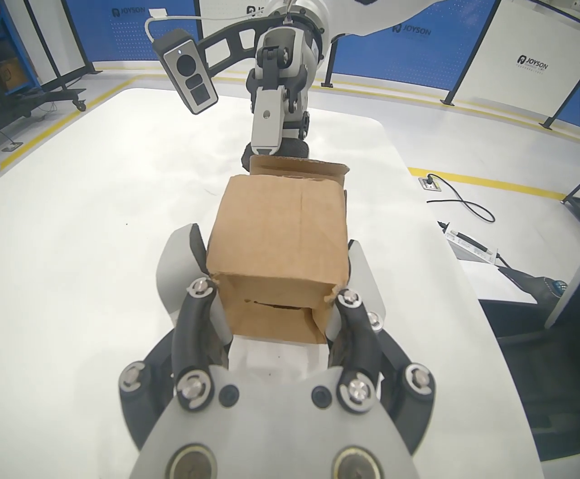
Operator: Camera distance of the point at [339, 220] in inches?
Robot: I'd estimate 4.4 inches.
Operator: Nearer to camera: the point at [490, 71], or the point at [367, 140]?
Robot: The point at [367, 140], it seems.
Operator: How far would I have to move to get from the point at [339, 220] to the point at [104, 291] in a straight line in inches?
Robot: About 7.9 inches.
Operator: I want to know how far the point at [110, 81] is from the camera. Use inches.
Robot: I'd estimate 90.5 inches.
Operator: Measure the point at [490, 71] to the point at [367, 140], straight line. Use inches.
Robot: Approximately 133.8 inches.
